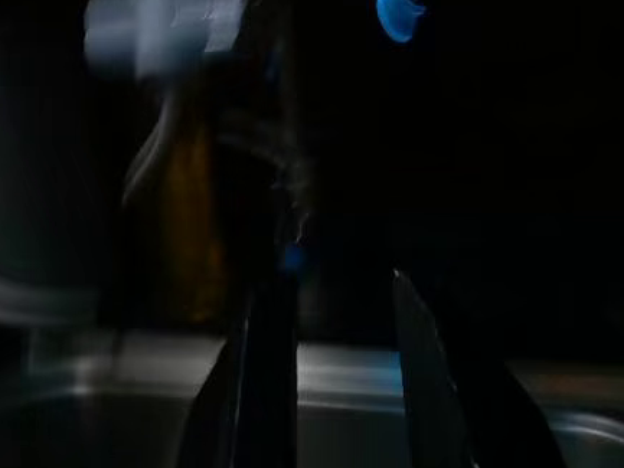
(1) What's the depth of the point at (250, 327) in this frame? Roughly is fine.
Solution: About 8 cm.
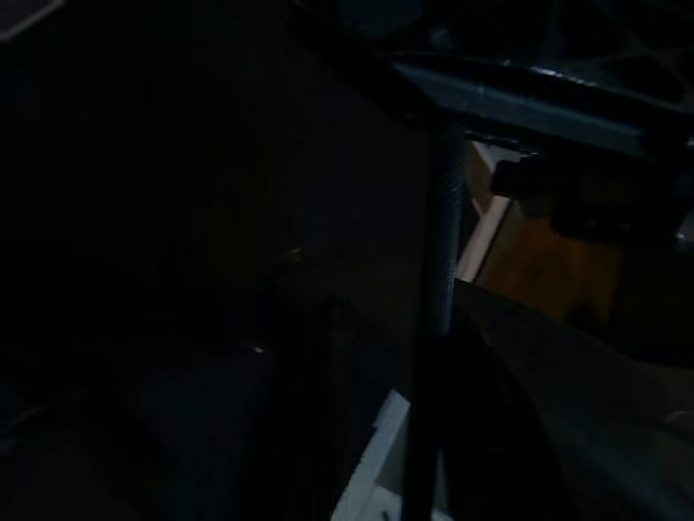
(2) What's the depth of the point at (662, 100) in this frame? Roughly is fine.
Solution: About 8 cm.
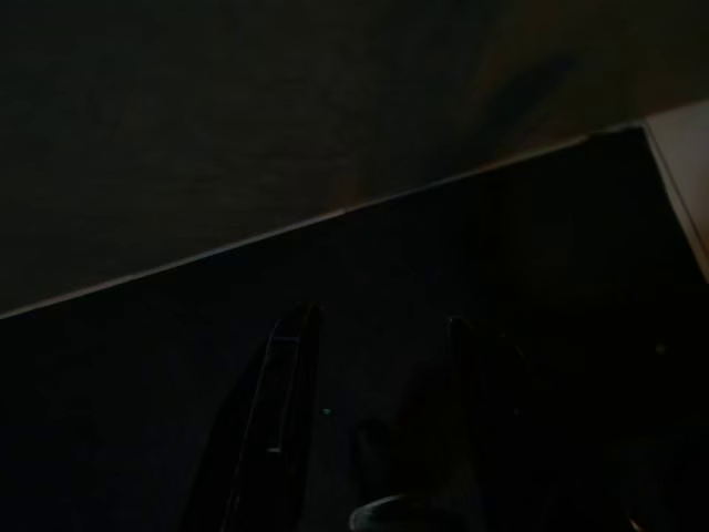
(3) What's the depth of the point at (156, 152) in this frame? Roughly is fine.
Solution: About 32 cm.
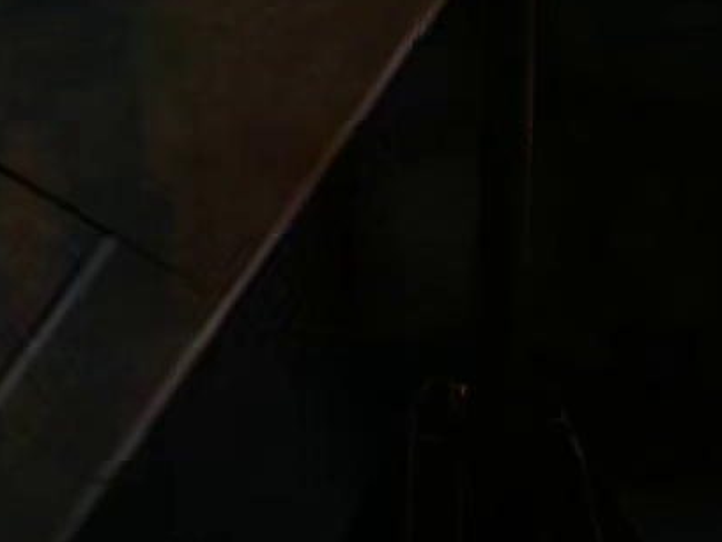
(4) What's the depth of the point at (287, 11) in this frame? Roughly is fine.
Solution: About 41 cm.
